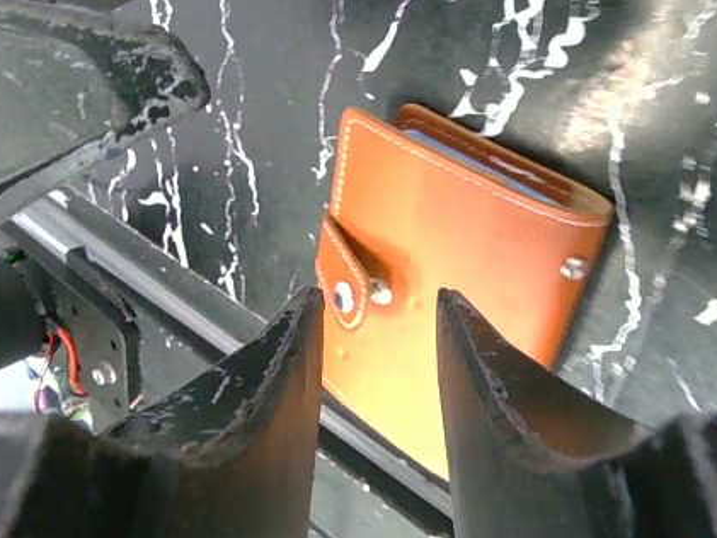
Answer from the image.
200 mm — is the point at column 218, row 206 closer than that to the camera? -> no
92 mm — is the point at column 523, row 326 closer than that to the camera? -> no
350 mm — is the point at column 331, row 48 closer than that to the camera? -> yes
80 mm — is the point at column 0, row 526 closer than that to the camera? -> yes
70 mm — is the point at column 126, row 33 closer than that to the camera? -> no
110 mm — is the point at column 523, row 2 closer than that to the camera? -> no
